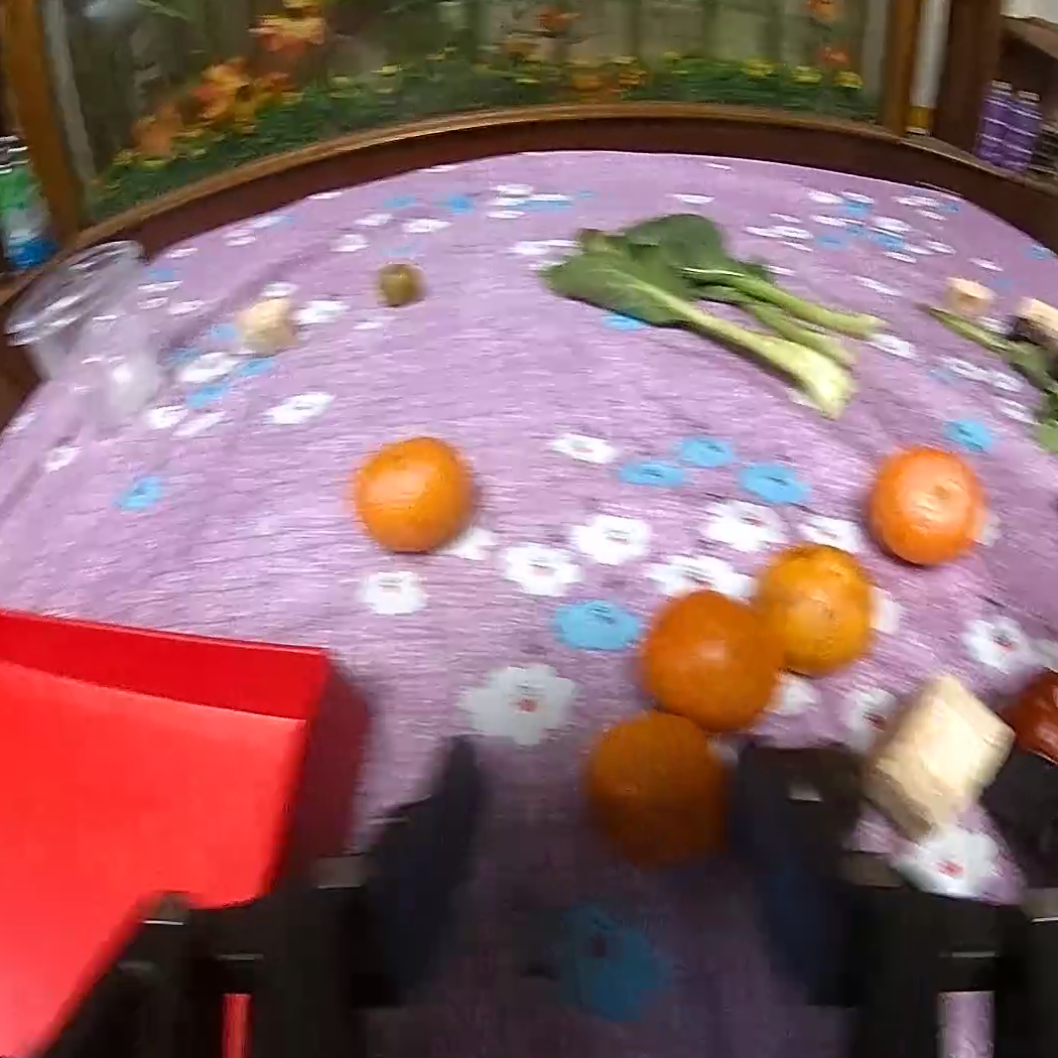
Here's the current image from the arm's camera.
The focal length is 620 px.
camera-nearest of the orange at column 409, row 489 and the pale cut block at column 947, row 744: the pale cut block
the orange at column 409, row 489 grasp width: 3.4 cm
